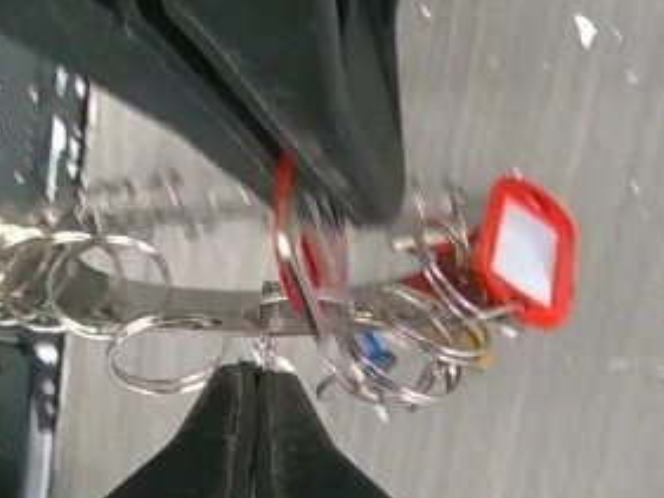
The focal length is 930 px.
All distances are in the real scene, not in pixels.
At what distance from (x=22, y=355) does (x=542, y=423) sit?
0.761 ft

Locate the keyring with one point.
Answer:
(147, 322)

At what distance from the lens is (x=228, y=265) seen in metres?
0.393

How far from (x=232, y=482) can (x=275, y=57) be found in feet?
0.144

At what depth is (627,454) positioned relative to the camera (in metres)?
0.423

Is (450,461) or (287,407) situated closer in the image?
(287,407)

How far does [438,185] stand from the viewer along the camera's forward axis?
39.0 cm

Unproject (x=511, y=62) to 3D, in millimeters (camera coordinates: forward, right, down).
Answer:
(378, 71, -74)

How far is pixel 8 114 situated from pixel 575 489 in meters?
0.299

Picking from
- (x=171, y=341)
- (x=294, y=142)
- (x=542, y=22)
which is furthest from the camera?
(x=171, y=341)

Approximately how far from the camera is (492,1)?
0.372 meters

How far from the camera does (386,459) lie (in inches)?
16.55

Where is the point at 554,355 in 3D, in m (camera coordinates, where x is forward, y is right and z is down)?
(0.410, 0.096, 0.046)

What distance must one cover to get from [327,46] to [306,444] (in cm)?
4.4

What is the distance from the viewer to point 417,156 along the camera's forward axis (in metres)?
0.386

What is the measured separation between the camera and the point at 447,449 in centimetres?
42.0

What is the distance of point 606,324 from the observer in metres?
0.407

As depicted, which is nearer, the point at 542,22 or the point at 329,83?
the point at 329,83
